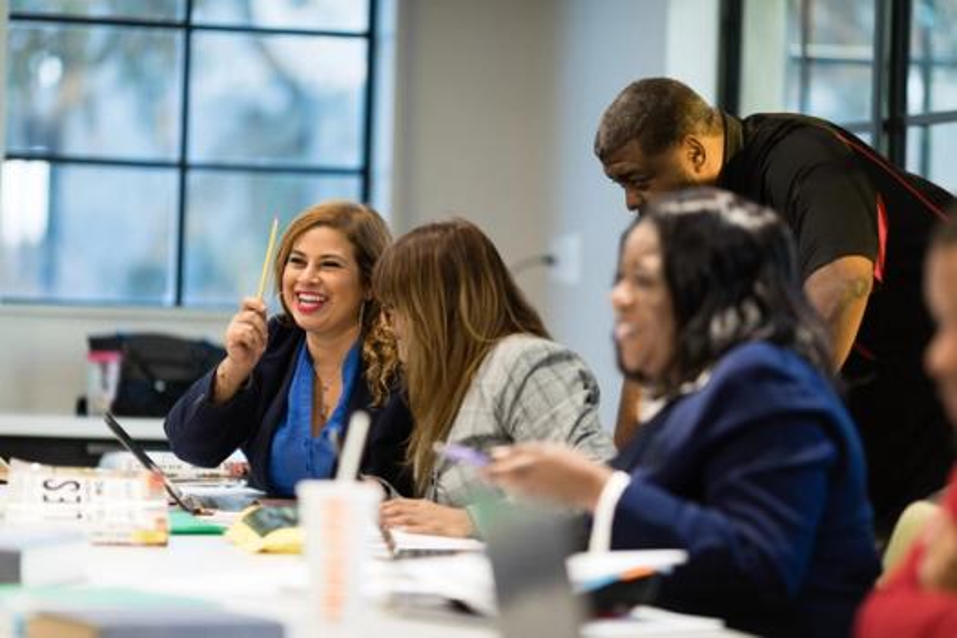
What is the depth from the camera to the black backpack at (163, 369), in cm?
879.9
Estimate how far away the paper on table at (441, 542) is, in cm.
517.5
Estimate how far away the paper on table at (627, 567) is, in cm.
447.1
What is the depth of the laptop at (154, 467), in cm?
571.2
